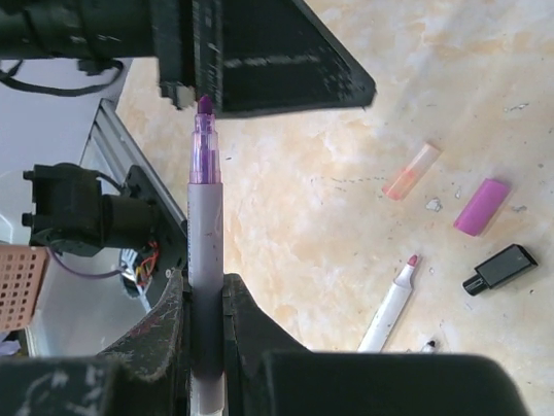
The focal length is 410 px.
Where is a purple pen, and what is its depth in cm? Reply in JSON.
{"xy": [205, 186], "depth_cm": 12.0}
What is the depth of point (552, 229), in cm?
19.3
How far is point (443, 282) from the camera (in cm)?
23.1
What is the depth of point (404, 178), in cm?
25.6
